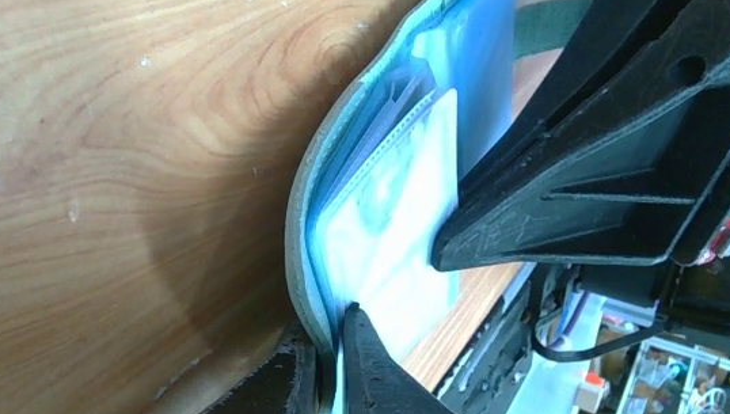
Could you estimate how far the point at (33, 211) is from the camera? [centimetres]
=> 8.4 cm
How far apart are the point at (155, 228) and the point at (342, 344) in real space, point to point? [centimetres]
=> 4.4 cm
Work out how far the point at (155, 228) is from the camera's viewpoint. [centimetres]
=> 10.5 cm
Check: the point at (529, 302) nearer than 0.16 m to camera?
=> no
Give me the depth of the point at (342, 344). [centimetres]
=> 12.0 cm
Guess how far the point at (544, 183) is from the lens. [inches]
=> 6.5 in
